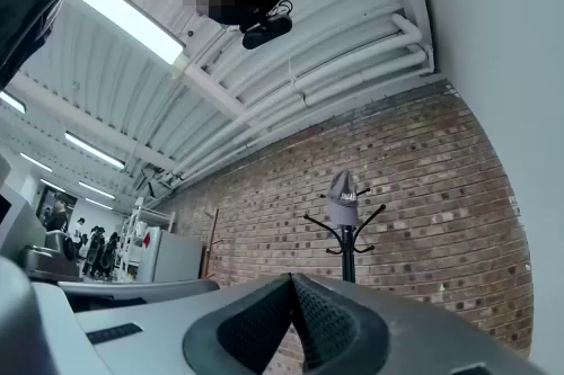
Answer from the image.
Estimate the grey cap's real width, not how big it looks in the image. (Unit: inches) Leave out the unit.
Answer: 4.3
